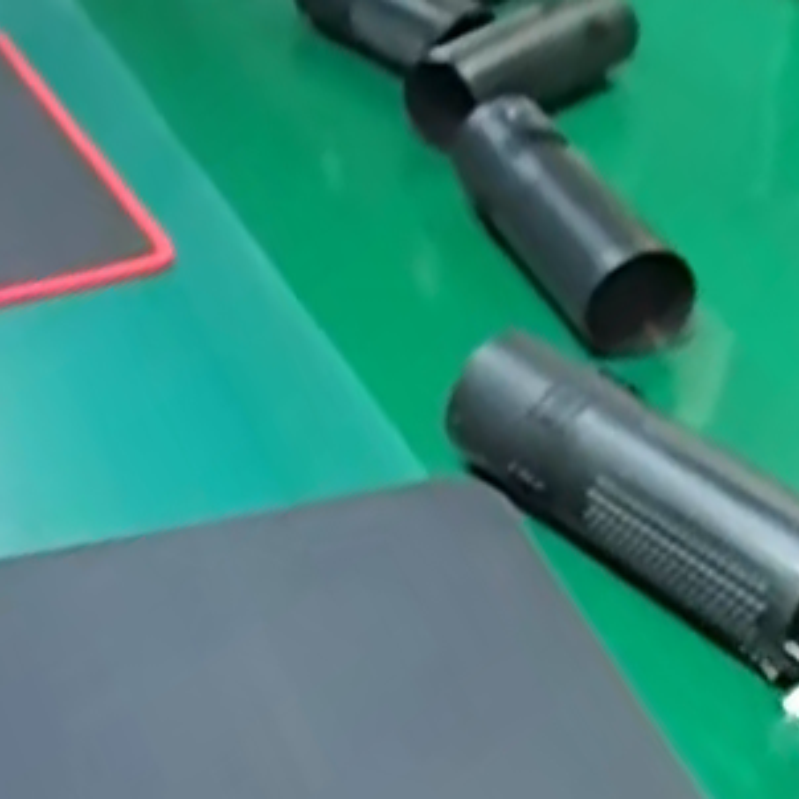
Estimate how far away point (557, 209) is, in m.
0.751
